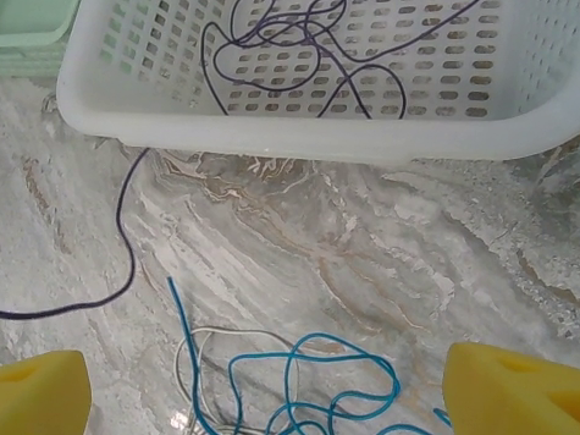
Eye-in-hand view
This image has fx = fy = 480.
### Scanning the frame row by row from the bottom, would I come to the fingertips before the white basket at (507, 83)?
Yes.

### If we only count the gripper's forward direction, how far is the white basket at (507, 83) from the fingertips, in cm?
18.4 centimetres ahead.

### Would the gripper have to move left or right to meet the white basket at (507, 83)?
Right, that's it.

